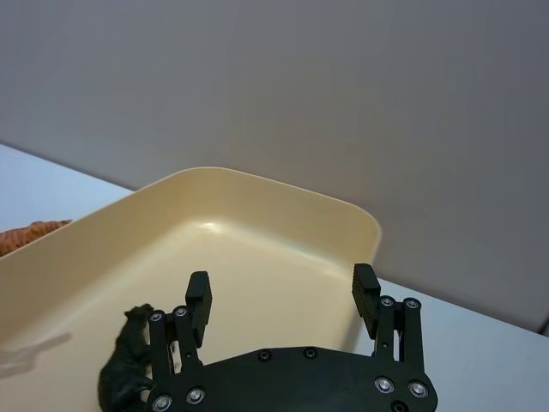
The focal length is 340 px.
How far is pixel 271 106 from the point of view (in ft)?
1.172

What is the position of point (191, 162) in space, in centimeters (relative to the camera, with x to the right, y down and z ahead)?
(-10.8, -5.8, 44.8)

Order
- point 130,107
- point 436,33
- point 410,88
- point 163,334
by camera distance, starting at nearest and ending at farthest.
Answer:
point 163,334, point 436,33, point 410,88, point 130,107

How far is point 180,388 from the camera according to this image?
105 mm

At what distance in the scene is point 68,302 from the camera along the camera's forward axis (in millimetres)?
304

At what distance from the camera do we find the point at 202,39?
35.7 centimetres

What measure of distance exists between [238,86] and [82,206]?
0.283m

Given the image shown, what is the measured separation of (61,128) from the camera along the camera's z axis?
1.753 ft

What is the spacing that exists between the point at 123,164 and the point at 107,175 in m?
0.052

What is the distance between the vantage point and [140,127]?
45.9 centimetres

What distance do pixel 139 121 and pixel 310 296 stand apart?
0.320 meters

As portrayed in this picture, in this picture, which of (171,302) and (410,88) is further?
(171,302)

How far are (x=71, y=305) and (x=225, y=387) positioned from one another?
0.872ft

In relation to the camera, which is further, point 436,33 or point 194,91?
point 194,91

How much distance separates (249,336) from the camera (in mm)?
306

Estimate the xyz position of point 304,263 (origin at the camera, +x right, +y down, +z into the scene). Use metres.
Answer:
(0.036, 0.067, 0.391)

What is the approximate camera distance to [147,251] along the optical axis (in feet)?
1.236

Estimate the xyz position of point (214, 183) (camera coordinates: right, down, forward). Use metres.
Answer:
(-0.074, -0.029, 0.420)

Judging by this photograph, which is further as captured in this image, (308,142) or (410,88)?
(308,142)

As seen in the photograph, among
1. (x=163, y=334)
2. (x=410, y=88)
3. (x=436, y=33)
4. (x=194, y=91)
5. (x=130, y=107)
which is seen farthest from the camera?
(x=130, y=107)

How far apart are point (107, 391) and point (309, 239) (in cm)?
24.4

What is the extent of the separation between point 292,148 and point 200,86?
5.09 inches

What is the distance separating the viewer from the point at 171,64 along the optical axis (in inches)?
15.30
